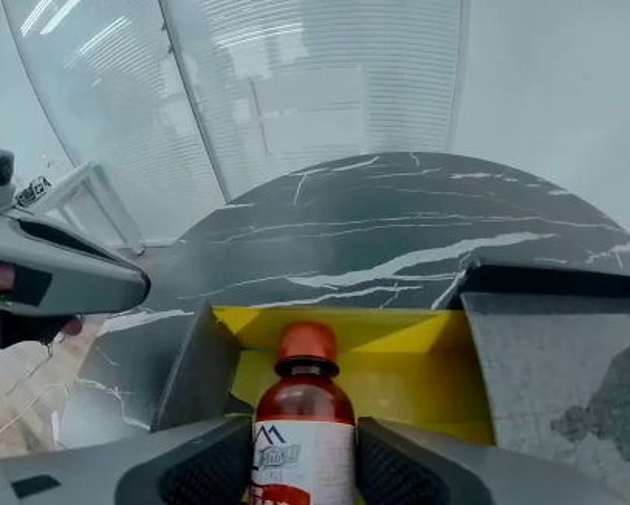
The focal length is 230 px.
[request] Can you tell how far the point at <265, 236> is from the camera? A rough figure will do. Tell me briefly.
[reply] About 243 mm.
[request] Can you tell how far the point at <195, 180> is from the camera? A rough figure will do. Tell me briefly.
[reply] About 1214 mm.
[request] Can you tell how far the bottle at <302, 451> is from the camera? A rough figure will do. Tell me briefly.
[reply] About 64 mm.
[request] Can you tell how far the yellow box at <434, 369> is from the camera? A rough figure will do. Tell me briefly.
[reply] About 115 mm.
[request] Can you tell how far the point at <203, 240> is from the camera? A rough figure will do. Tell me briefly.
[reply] About 255 mm.
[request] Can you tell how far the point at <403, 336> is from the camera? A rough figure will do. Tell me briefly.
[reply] About 113 mm.
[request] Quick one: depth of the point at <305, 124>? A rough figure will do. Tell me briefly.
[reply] Roughly 727 mm from the viewpoint.
